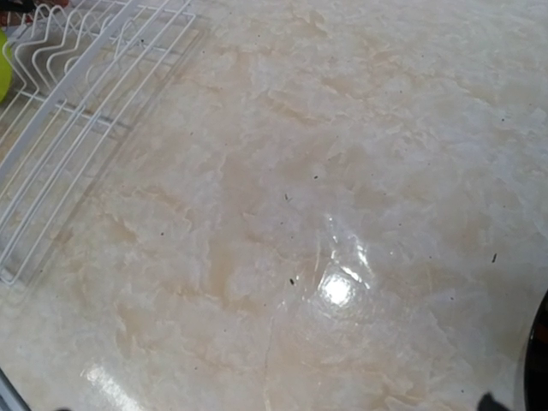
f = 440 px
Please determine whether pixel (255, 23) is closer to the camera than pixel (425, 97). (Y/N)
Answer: N.
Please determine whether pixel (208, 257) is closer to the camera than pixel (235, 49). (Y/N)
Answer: Y.
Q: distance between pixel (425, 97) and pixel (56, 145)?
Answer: ~406 millimeters.
